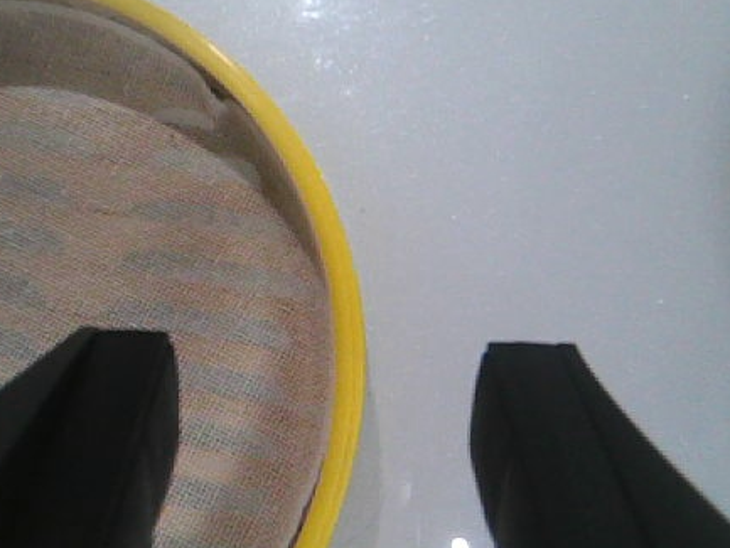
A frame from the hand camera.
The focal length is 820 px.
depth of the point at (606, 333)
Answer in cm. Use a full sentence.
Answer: From where the picture was taken, the point at (606, 333) is about 27.6cm away.
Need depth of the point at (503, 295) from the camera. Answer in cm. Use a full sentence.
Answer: The point at (503, 295) appears at a camera distance of 27.7cm.
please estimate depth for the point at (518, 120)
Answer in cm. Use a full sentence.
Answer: The depth at the point at (518, 120) is 28.3cm.
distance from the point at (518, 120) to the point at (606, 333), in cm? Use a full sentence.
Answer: The distance from the point at (518, 120) to the point at (606, 333) is 7.6cm.
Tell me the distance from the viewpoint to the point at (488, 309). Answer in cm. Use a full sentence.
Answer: From where the picture was taken, the point at (488, 309) is about 27.7cm away.
